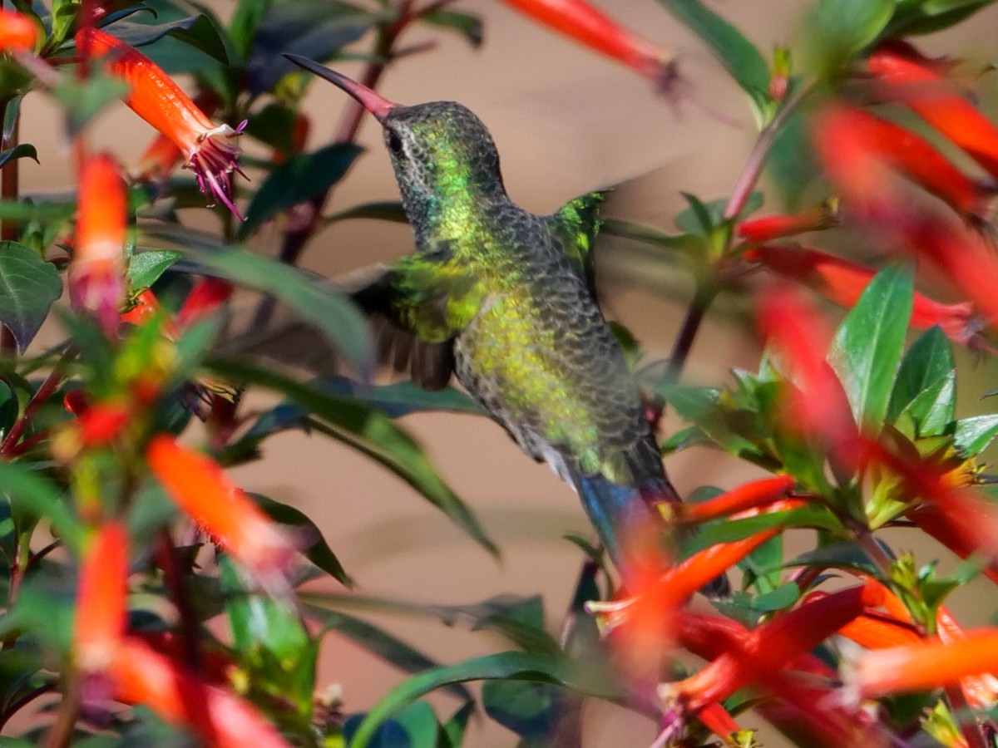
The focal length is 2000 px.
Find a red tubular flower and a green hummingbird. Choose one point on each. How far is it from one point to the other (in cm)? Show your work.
Red tubular flower: at (854, 282), depth ≈ 26.8 cm
Green hummingbird: at (509, 314), depth ≈ 30.0 cm
Offset across the image ≈ 4.6 cm
Depth offset = 30.0 − 26.8 = 3.2 cm
Distance = √(offset across the image² + depth offset²) = √(4.6² + 3.2²) = 5.6 cm
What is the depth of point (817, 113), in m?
0.262
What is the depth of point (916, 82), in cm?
26.3
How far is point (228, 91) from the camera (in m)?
0.281
